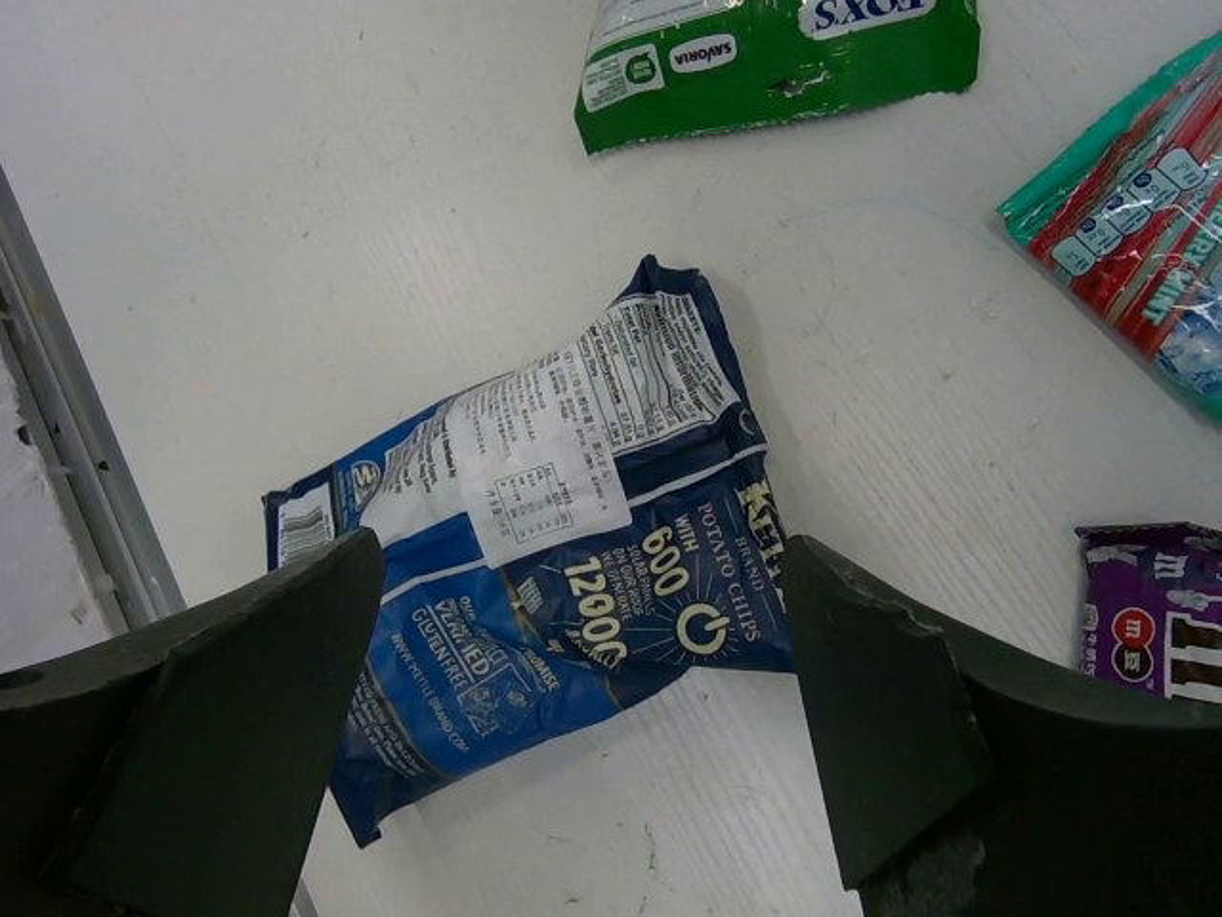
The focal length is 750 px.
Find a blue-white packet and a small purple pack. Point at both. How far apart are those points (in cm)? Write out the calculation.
Blue-white packet: pixel (575, 520), depth ~ 24.2 cm
Small purple pack: pixel (1152, 625), depth ~ 20.4 cm
Gap in the image plane ~ 16.3 cm
Depth gap = 24.2 - 20.4 = 3.8 cm
Distance = sqrt(gap in the image plane**2 + depth gap**2) = sqrt(16.3**2 + 3.8**2) = 16.7 cm
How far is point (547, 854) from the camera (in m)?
0.274
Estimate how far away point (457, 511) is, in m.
0.243
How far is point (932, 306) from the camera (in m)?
0.248
